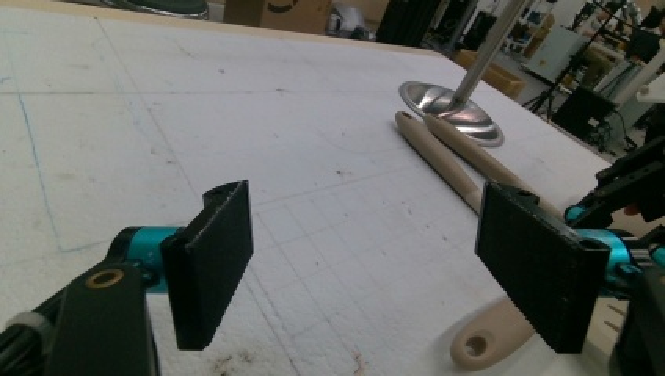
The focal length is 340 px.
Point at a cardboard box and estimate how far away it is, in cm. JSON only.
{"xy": [298, 16], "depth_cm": 184.4}
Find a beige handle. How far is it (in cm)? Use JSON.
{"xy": [497, 332], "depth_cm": 16.6}
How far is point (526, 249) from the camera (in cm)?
8.0
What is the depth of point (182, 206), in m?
0.187
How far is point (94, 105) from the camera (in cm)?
22.3
